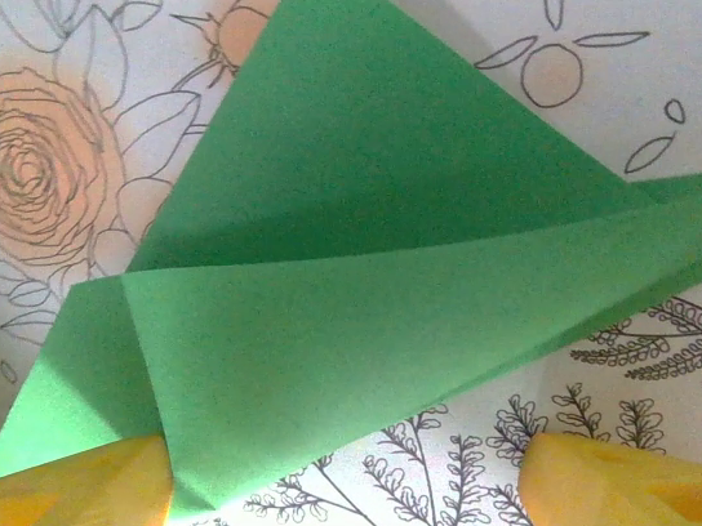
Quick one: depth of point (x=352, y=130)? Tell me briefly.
Estimated at 81 mm.
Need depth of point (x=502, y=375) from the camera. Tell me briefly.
88 mm.
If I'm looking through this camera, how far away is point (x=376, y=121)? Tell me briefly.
About 80 mm from the camera.
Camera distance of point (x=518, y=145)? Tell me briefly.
Roughly 78 mm.
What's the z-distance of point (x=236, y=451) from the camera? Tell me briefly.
It's about 93 mm away.
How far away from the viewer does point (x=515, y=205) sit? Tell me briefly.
Estimated at 79 mm.
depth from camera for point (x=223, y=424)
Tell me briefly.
Its depth is about 92 mm.
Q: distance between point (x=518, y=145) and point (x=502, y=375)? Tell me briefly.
Somewhere around 40 mm.
